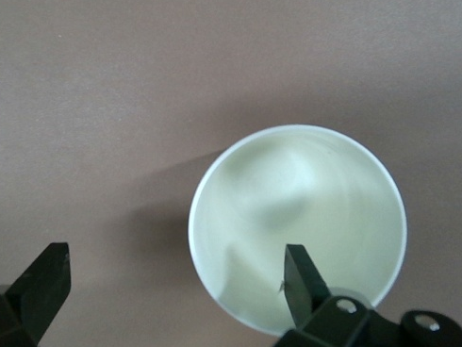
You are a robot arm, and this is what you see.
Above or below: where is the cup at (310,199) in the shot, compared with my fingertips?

Above.

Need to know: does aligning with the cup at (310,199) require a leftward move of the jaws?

No.

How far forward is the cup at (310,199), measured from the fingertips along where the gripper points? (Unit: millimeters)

37

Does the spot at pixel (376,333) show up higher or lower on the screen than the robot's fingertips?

Lower.

